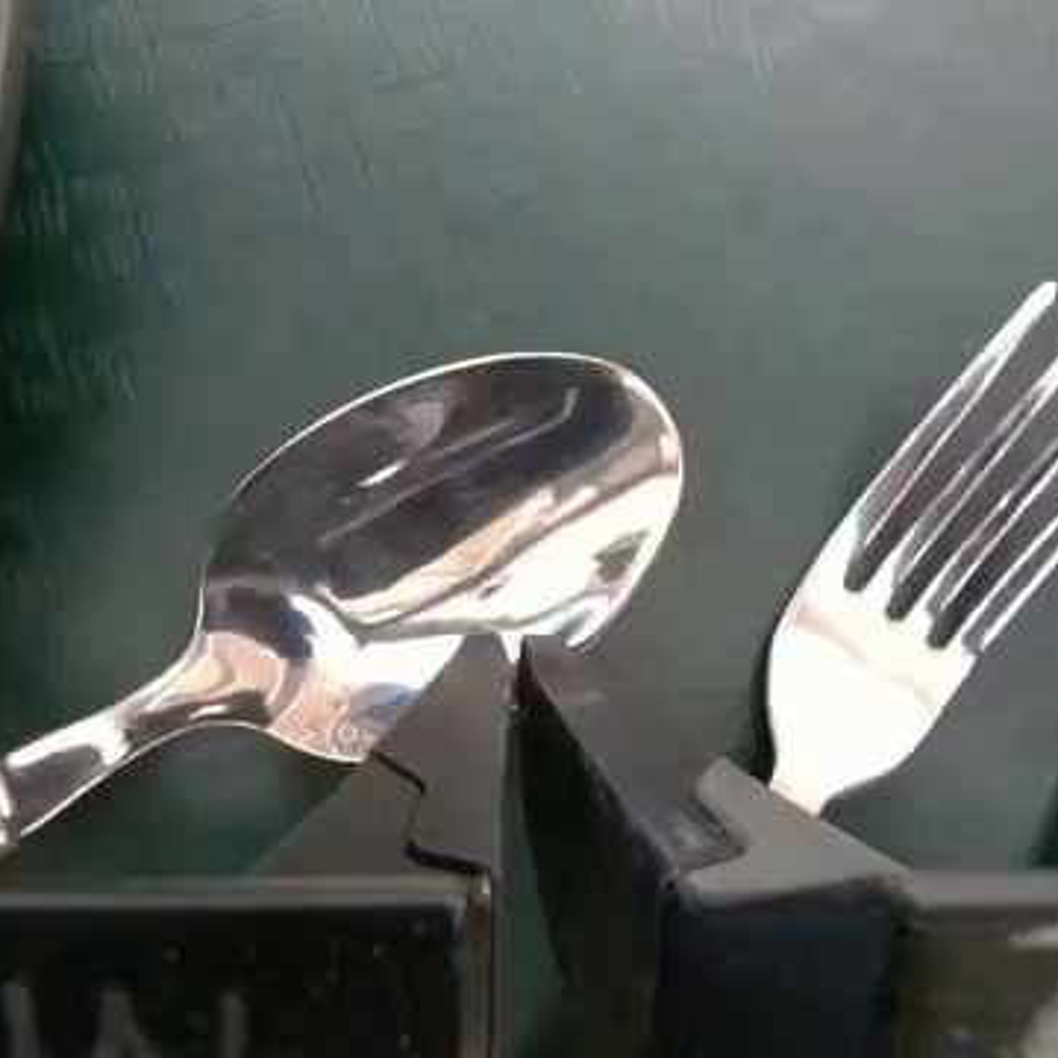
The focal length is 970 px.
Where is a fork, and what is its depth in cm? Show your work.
Position in the image: (877, 645)
Edges: (867, 487), (1018, 608)
Size in pixels = sqrt((1018 - 867)^2 + (608 - 487)^2) = 193 px
Physical size: about 2.7 cm
Distance = focal length * physical size / size in pixels = 970 * 2.7 / 193 = 13.6 cm
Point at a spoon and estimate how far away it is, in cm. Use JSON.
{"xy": [459, 512], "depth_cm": 12.7}
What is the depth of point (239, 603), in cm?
12.5
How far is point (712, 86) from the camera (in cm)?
14.5
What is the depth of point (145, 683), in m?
0.13
